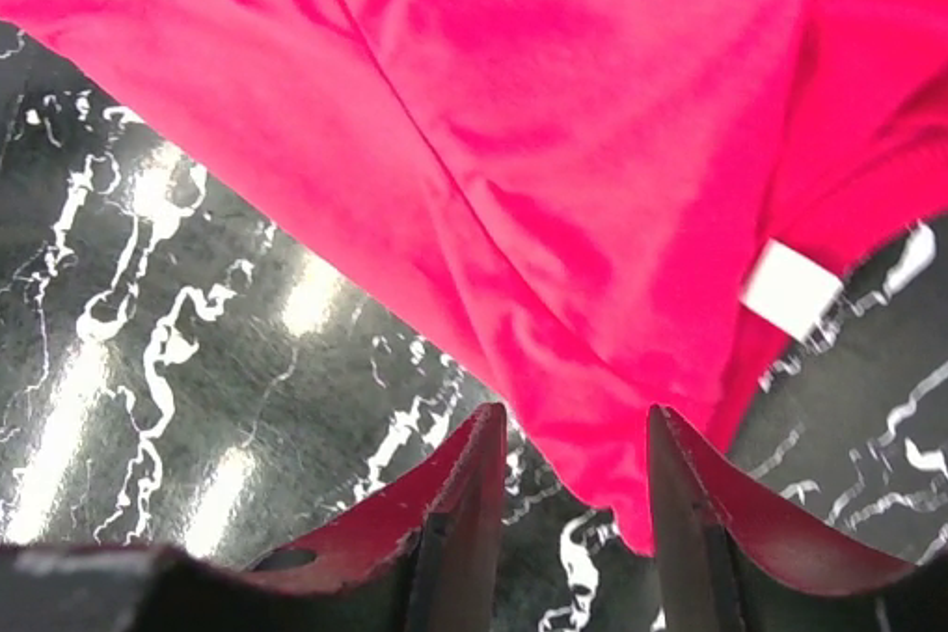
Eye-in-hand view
Relative to the gripper, the crimson cloth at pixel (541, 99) is on the left.
The axial distance from the jaws to the crimson cloth is 151mm.
